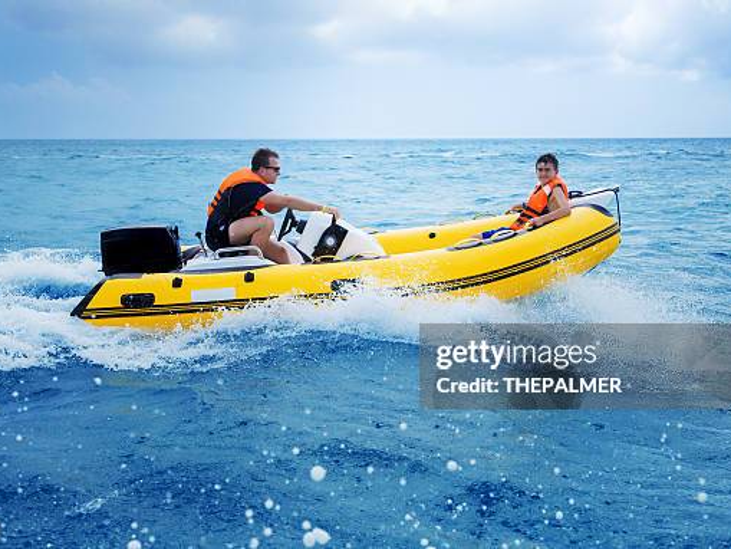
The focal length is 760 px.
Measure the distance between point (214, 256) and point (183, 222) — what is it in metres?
8.16

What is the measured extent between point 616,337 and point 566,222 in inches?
43.3

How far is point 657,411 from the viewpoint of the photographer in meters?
4.25

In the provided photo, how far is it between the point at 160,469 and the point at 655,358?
331 centimetres

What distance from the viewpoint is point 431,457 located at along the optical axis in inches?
144

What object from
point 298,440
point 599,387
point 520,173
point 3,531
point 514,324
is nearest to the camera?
point 3,531

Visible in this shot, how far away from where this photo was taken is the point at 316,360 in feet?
16.4

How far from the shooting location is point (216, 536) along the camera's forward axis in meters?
2.97

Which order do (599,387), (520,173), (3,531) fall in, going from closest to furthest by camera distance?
(3,531) < (599,387) < (520,173)

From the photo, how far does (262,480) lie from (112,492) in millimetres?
648

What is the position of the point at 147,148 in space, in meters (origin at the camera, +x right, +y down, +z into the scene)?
(-20.43, -11.76, 70.55)

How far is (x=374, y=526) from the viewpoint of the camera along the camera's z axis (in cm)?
307

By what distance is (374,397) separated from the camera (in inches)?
174

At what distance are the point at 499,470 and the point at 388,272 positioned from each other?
7.34 ft

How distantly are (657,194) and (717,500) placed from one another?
1539 centimetres

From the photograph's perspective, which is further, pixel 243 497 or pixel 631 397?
pixel 631 397

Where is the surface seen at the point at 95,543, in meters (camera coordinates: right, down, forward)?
(-1.04, 1.04, 2.90)

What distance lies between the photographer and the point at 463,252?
575cm

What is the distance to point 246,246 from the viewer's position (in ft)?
18.3

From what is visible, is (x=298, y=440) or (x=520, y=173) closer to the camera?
(x=298, y=440)

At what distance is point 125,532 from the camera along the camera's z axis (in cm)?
298

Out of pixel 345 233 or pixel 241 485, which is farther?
pixel 345 233

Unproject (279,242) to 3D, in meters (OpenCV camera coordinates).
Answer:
(-0.66, -0.25, 5.83)
